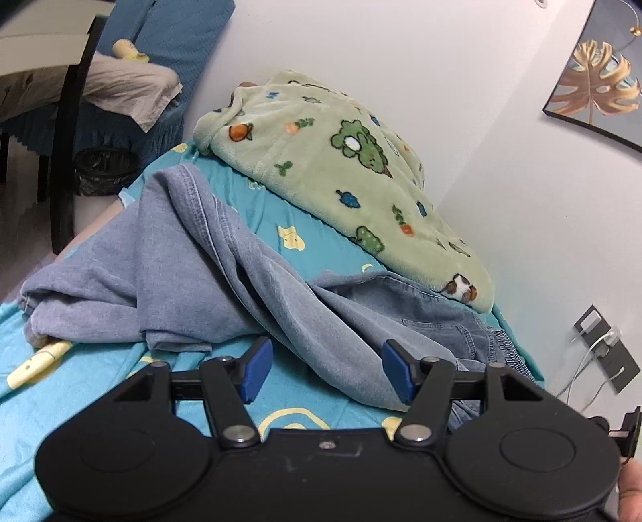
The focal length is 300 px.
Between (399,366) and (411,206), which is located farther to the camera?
(411,206)

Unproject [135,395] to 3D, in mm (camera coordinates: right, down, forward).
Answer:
(-60, 37, 72)

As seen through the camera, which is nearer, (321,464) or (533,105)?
(321,464)

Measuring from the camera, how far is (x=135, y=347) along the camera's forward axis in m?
0.21

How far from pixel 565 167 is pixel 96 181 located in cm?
142.3

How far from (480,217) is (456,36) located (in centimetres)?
82.3

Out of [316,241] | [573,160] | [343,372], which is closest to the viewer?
[343,372]

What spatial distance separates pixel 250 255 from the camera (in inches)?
9.03

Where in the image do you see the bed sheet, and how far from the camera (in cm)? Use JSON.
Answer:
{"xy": [87, 376], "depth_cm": 16.8}

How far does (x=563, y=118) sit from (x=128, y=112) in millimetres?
1425

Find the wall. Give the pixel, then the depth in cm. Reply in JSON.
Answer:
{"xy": [441, 72], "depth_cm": 100.0}

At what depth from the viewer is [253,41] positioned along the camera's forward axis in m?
0.87

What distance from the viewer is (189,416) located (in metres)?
0.20

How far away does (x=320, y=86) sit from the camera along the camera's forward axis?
2.975 ft

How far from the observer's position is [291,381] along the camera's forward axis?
28.5cm

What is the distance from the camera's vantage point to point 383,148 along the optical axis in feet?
2.52

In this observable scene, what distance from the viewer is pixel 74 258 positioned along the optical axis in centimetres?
19.1

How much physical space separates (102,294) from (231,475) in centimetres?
23.0

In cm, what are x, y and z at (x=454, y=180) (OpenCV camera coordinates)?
(60.5, -45.8, 130.5)
